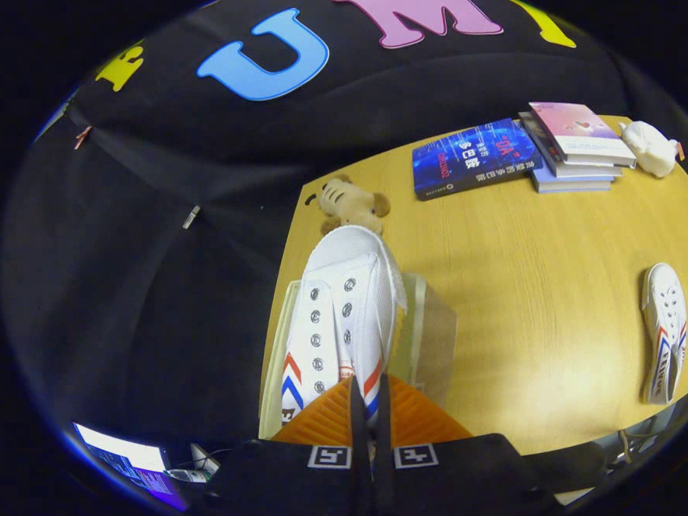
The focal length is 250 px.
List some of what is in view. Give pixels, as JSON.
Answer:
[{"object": "white canvas shoe", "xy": [342, 314]}, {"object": "clear plastic storage box", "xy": [432, 329]}]

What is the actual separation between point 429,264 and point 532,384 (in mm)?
284

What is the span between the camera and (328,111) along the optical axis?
2.037 feet

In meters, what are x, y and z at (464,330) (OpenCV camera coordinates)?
(0.176, 0.122, 0.334)

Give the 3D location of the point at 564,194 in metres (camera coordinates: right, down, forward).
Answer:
(0.392, -0.145, 0.322)

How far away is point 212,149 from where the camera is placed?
2.434ft

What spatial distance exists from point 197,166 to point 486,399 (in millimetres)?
1130

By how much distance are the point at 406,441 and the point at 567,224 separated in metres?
0.443

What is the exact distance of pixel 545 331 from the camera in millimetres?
259

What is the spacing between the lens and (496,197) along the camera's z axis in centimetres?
41.1

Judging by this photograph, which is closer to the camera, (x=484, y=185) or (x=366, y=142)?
(x=484, y=185)

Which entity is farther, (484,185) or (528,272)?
(484,185)

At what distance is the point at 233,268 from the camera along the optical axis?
91.5 cm

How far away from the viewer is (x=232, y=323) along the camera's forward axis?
844mm

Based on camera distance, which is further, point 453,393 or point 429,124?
point 429,124

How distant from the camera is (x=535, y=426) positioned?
0.627 ft

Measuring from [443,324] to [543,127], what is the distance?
1.620 ft

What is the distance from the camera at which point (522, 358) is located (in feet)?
0.854
